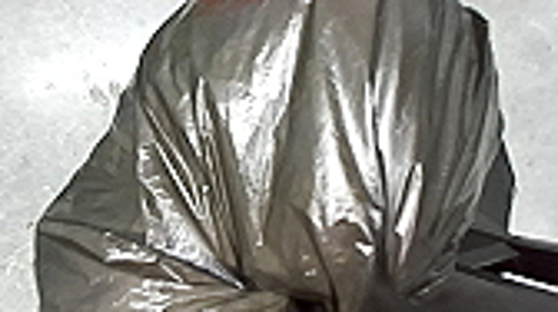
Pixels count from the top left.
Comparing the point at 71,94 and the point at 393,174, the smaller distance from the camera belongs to the point at 393,174.
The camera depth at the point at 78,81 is 68.0 centimetres.
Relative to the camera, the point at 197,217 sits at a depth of 13.4 centimetres.
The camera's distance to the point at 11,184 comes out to 62.9 centimetres.
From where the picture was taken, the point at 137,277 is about 12.9 centimetres away.
